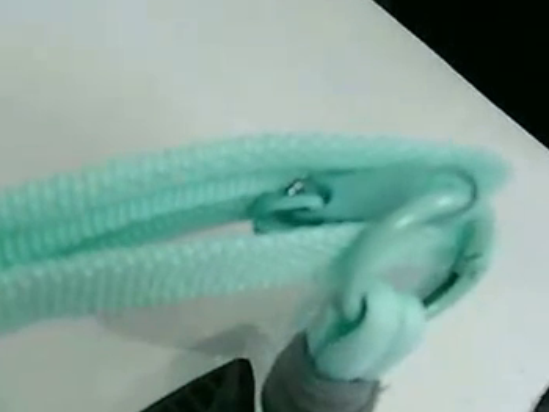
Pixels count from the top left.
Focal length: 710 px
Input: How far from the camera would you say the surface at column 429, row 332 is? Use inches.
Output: 12.4
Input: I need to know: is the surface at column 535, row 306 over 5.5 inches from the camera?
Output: yes
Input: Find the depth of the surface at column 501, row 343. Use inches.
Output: 12.7
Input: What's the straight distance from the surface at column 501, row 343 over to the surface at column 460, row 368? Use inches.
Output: 1.0
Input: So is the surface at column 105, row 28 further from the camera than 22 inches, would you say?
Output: no
